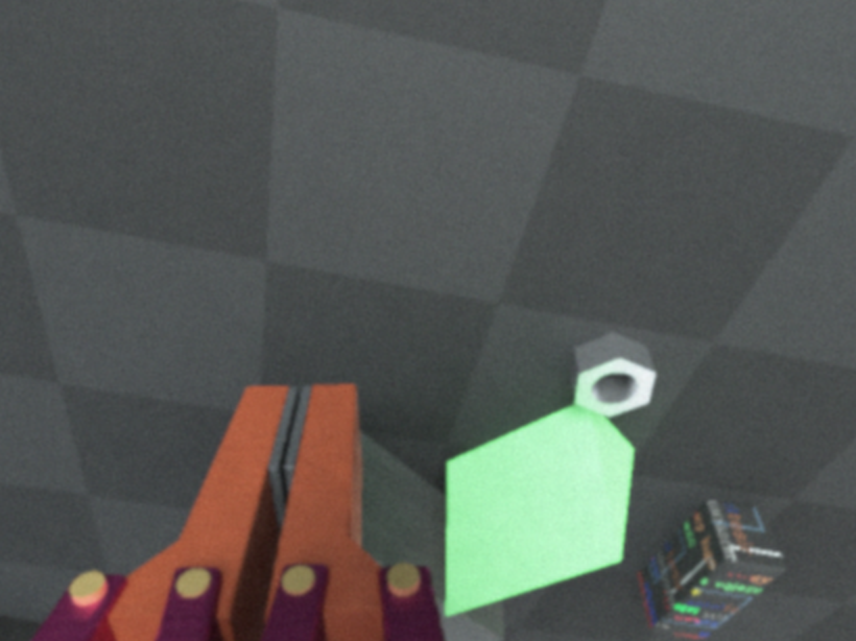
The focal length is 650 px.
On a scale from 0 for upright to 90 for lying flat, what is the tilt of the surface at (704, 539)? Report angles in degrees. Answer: 0
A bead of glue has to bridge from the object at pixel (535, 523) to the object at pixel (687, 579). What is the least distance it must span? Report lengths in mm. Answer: 38
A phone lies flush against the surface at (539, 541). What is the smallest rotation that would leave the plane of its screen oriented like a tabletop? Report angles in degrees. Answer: 90
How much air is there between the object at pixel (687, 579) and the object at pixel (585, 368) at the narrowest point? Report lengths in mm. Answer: 66
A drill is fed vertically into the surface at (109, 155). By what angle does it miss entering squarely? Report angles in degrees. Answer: 0
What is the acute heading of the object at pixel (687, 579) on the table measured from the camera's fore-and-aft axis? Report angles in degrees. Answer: 11
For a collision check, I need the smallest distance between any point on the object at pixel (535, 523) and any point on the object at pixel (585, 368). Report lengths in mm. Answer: 5
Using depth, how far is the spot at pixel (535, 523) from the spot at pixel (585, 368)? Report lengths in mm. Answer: 43
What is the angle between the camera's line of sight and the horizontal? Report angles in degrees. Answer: 49
